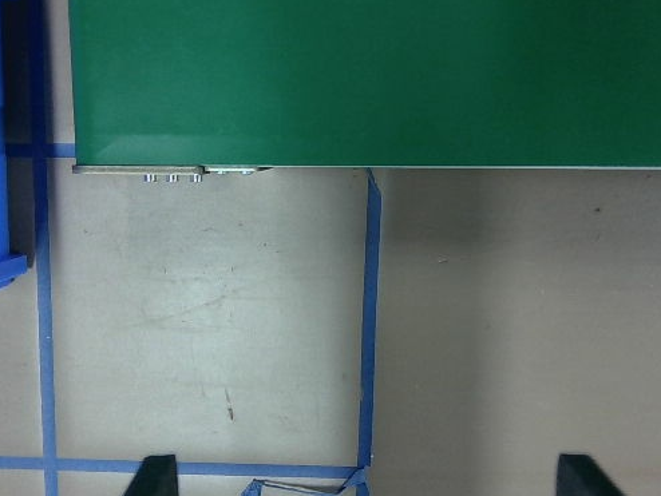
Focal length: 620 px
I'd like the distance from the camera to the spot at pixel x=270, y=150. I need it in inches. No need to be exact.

15 in

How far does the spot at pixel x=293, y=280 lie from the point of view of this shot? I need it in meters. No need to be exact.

0.45 m

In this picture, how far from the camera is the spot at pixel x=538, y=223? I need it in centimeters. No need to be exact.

45 cm

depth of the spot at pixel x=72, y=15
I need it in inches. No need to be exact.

14 in

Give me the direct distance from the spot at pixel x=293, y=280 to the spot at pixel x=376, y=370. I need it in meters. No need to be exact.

0.09 m

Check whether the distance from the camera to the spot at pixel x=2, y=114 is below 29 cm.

no

